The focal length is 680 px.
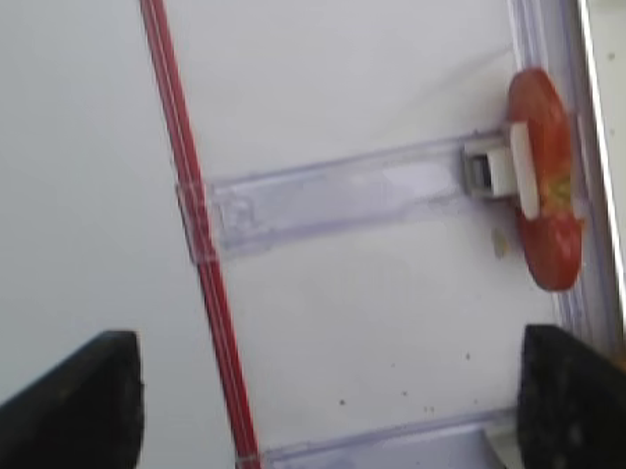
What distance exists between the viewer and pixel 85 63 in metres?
0.314

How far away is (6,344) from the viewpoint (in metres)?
0.336

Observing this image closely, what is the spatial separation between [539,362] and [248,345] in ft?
0.778

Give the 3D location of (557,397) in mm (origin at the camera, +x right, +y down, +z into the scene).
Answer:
(37, 25, 103)

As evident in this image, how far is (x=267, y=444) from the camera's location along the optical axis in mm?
341

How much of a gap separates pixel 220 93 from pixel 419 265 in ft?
0.406

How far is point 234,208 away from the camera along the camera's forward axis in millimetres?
323

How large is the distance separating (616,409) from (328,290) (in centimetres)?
24.4

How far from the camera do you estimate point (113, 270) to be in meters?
0.329

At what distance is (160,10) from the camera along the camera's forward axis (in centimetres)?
31.0

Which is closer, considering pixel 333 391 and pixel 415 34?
pixel 415 34

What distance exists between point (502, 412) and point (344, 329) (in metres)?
0.089

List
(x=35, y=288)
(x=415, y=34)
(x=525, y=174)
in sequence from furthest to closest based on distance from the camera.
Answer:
1. (x=35, y=288)
2. (x=415, y=34)
3. (x=525, y=174)

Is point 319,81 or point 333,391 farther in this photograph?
point 333,391

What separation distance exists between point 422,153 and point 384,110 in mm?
27

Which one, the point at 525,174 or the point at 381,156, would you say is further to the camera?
the point at 381,156

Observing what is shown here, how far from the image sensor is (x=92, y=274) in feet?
1.081

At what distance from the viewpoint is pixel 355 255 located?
12.83 inches

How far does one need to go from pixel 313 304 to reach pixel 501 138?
11.7 cm

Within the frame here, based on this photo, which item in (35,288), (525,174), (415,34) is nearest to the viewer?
(525,174)

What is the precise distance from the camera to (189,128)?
318 mm

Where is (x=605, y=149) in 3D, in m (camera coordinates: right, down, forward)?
(0.135, -0.039, 0.313)

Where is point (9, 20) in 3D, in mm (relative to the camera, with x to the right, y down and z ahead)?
(-138, -97, 312)
